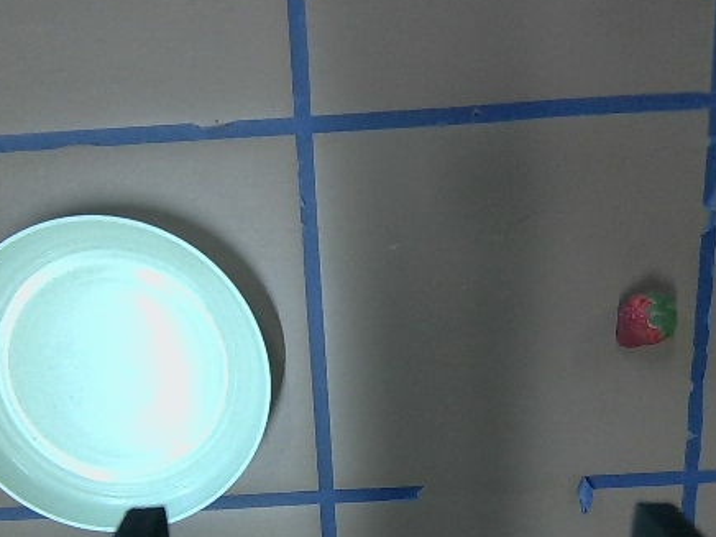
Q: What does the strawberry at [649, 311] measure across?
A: Around 0.031 metres, I'd say.
